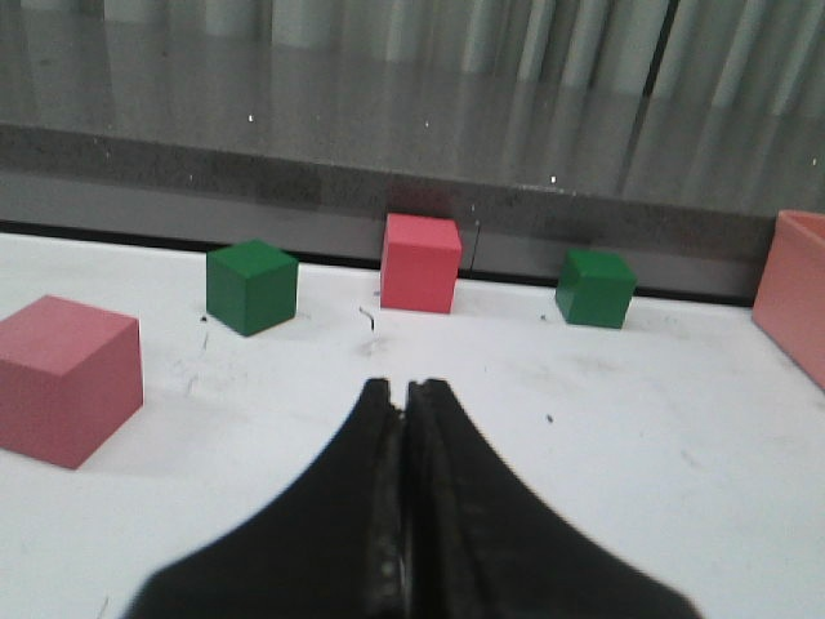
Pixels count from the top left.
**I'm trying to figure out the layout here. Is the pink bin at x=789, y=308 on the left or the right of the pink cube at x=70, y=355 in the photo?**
right

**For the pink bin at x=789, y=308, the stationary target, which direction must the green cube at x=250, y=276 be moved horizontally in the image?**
right

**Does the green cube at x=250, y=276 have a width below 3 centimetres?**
no

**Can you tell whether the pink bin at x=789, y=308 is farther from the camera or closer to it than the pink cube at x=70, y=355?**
farther

